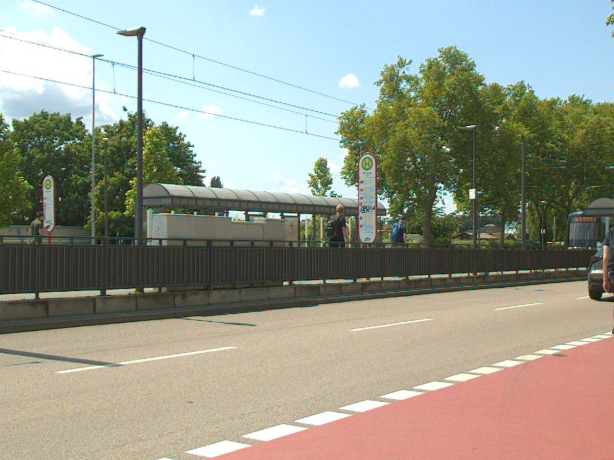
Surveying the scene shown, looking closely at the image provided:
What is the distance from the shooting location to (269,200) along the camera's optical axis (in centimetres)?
3838

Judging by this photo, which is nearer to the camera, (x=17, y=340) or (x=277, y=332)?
(x=17, y=340)

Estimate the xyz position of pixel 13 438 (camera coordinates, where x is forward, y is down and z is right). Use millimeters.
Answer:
(6608, 1440, -2128)

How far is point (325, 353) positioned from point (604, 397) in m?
3.91

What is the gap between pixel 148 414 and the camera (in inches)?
298

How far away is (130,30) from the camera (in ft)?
54.4

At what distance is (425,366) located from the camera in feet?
34.6

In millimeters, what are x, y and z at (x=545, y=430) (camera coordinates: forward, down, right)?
(7081, 1483, 1846)

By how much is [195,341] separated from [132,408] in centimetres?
483

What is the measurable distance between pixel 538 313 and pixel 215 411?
1201cm

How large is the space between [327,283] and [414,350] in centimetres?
940

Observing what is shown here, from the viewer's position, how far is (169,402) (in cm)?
816

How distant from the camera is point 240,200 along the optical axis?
3676 cm

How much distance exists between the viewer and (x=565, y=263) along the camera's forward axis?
3682 cm

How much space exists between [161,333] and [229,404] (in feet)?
18.5

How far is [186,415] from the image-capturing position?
297 inches

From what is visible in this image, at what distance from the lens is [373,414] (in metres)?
7.73

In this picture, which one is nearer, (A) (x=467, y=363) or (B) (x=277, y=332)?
(A) (x=467, y=363)

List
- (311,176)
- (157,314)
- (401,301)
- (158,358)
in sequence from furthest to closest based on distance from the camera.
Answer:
(311,176) → (401,301) → (157,314) → (158,358)

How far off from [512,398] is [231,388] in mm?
2678

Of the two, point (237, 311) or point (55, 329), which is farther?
point (237, 311)

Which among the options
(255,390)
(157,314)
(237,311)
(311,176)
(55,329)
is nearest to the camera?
(255,390)

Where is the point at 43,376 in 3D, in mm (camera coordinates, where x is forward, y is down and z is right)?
(9261, 1423, -2678)
